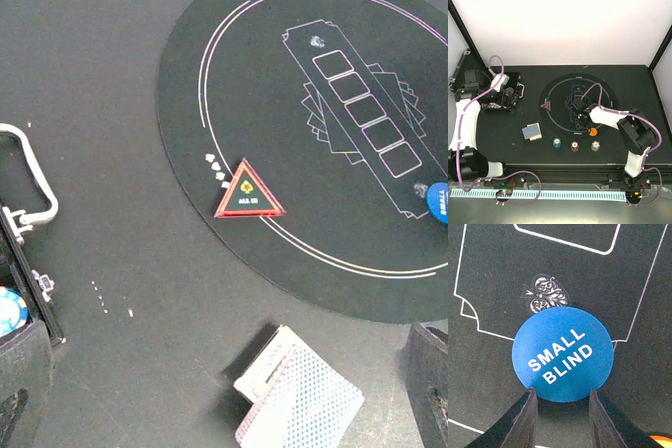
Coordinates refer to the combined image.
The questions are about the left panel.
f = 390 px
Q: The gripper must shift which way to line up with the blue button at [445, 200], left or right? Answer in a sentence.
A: In the photo, the blue button at [445, 200] is found to the right of the gripper.
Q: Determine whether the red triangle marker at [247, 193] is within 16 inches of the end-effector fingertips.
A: yep
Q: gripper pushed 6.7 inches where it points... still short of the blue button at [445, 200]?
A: yep
